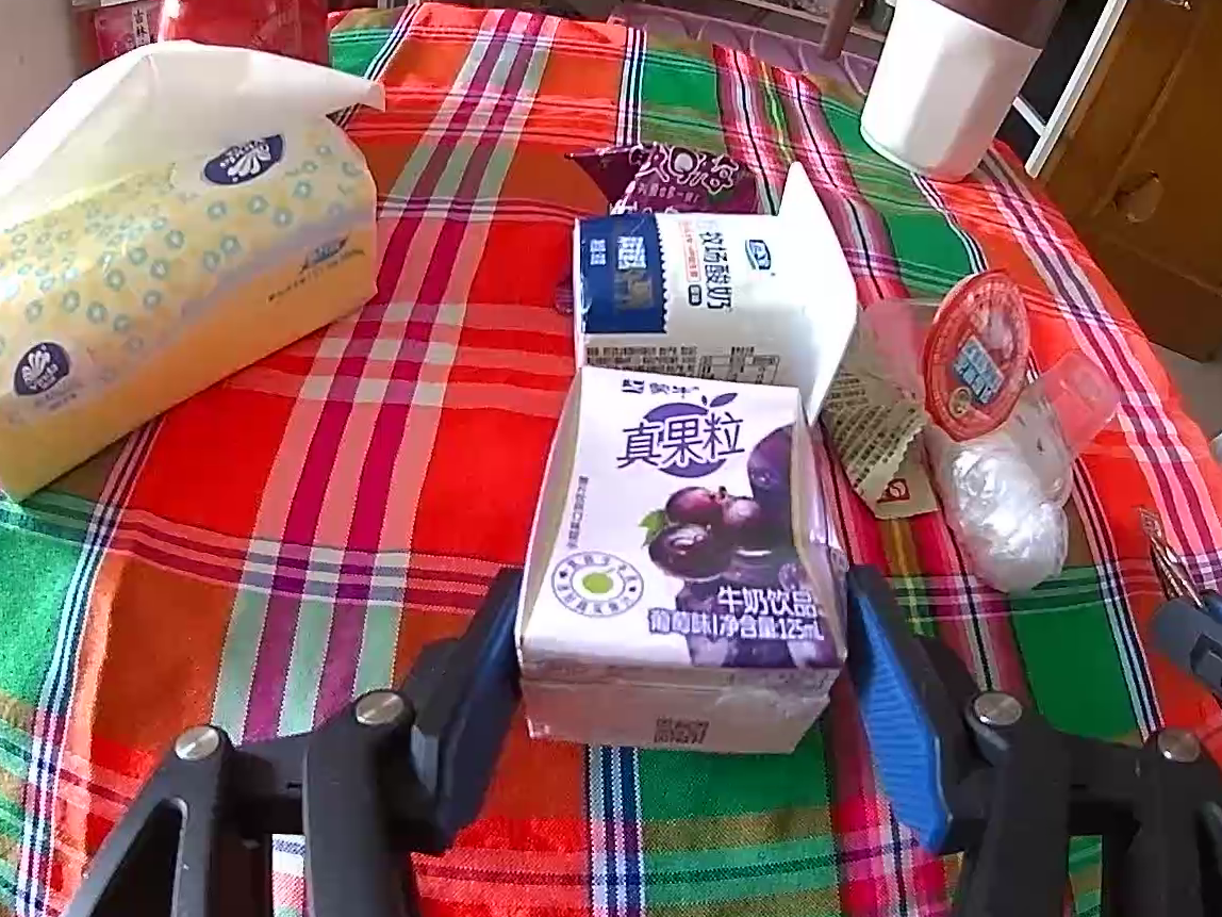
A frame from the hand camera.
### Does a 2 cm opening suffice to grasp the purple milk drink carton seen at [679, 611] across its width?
No

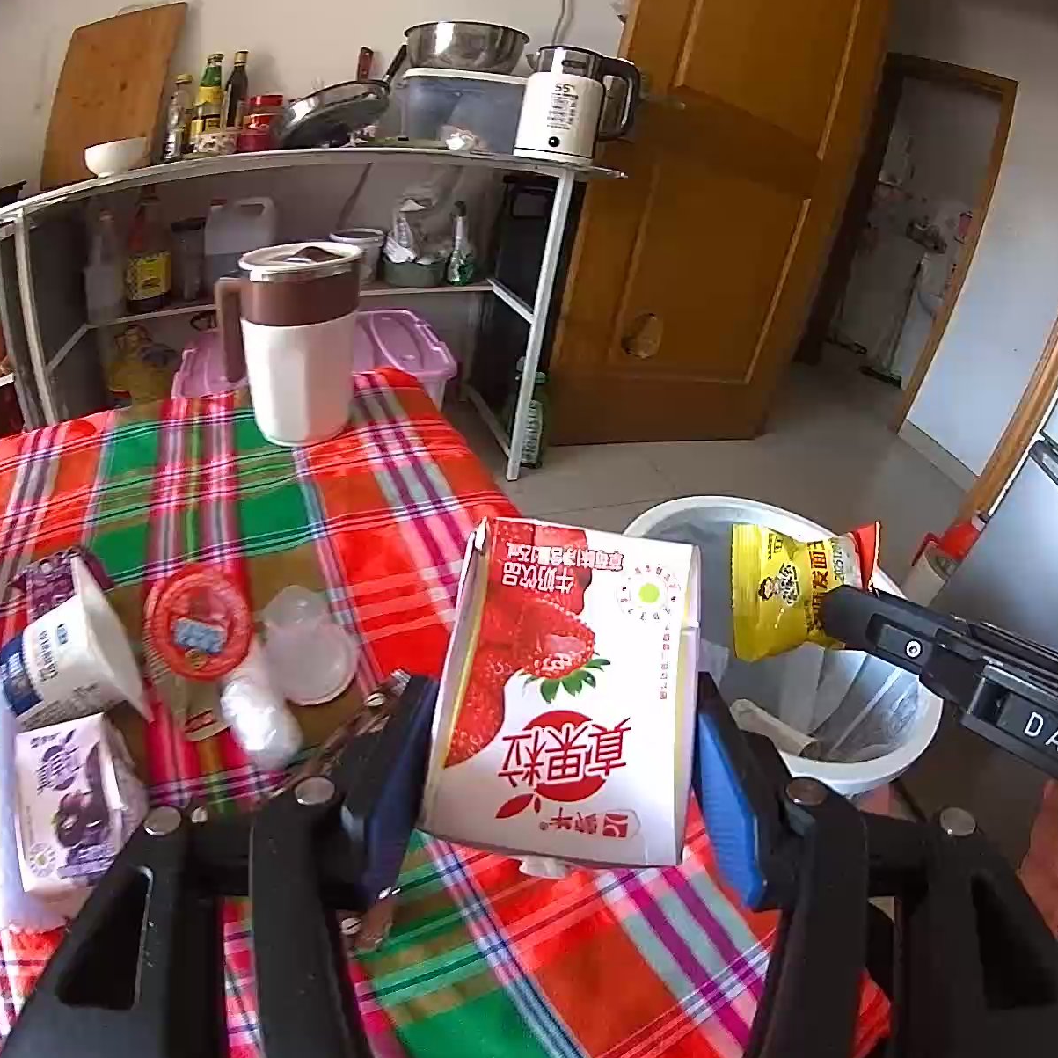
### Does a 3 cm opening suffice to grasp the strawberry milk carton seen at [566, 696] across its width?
No

